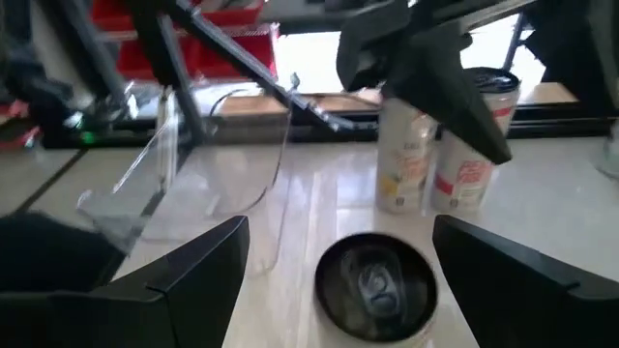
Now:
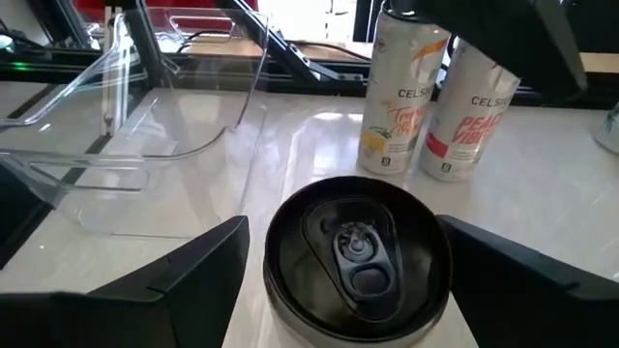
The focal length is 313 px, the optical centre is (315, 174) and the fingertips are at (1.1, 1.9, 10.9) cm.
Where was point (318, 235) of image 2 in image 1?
[348, 274]
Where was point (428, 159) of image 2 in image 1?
[438, 196]
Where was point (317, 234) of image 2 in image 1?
[348, 273]
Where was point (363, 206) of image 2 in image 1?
[378, 252]
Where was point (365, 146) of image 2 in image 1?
[380, 188]
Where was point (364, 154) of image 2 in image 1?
[380, 195]
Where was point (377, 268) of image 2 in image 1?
[388, 296]
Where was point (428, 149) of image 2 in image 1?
[437, 187]
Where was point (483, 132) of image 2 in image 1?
[482, 172]
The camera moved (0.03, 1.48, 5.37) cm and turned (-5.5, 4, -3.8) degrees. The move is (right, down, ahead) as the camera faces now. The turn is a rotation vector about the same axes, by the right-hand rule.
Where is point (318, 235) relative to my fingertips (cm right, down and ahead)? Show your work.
Match in image 1: (348, 274)
Lens distortion: small
With the camera's turn undone = (348, 274) rotated by (5.5, -4, 3.8) degrees = (320, 243)
Parallax in y = 243 − 235 = 8 px, too small to triangulate
Estimated depth ≈ 9.9 cm
Right of the camera = (x − centre x) × depth ÷ focal length = (318 − 315) × 9.9 ÷ 313 = 0.1 cm
Down from the camera = (y − centre y) × depth ÷ focal length = (235 − 174) × 9.9 ÷ 313 = 1.9 cm
Offset = (right, down, depth) − fingertips = (0.1, 1.9, 9.9) − (1.1, 1.9, 10.9) = (-1.0, 0.0, -1.0) cm
If I closed now, would that point be between the fingertips? yes
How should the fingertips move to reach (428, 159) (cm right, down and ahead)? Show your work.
Match in image 1: (438, 196)
Lens distortion: small
With the camera's turn undone = (438, 196) rotated by (5.5, -4, 3.8) degrees = (412, 173)
Parallax in x = 412 − 428 = -16 px
Pixels from centre = 412 − 315 = 97 px
Depth = (focal length × move right − pixels from centre × move ahead) ÷ parallax = (313 × 0.03 − 97 × 5.37) ÷ (-16) = (9.39 − 520.89) ÷ (-16) = -511.5 ÷ (-16) = 32.0 cm
Right of the camera ≈ 11.7 cm
Down from the camera ≈ -1.6 cm
Offset = (right, down, depth) − fingertips = (11.7, -1.6, 32.0) − (1.1, 1.9, 10.9) = (10.6, -3.5, 21.1) cm
If I closed now, would that point be between the fingertips? no
